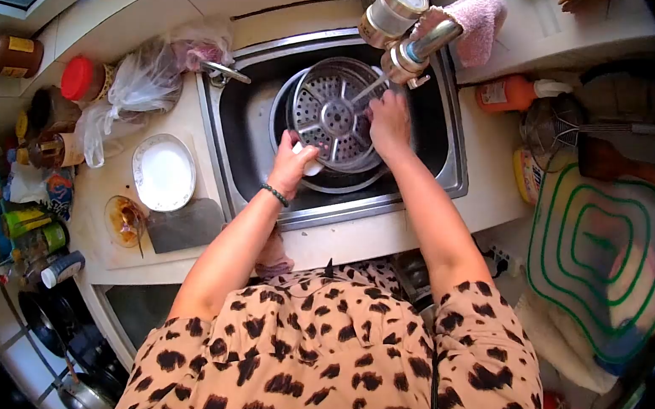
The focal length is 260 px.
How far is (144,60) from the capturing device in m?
0.366

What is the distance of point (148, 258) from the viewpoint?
20.57 inches

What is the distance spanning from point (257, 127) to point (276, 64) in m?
0.184

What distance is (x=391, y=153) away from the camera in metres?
0.439

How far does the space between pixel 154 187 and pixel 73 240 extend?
0.458 metres

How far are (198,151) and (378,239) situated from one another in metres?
0.418

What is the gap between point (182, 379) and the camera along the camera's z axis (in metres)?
0.175

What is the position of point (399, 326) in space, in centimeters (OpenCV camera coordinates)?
(7.4, 12.0, 23.2)

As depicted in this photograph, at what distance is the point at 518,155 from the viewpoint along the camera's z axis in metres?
0.498

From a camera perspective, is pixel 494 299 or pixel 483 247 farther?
pixel 483 247

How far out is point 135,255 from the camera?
1.710 ft

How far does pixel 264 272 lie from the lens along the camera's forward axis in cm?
53.5

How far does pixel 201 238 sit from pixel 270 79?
17.53 inches

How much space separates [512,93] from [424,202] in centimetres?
28.1

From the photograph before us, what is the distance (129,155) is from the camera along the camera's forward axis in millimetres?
473

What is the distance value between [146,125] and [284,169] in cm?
34.5

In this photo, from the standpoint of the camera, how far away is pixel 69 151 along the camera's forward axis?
0.367 metres

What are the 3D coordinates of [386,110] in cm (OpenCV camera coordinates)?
(11.3, -17.3, 45.3)

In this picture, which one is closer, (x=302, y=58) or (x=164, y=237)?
(x=164, y=237)

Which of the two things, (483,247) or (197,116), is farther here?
(483,247)

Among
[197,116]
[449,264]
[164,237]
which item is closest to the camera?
[449,264]

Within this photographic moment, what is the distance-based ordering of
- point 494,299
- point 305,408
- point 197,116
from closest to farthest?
point 305,408 → point 494,299 → point 197,116

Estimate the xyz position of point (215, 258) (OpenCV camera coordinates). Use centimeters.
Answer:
(-15.8, 7.9, 34.4)
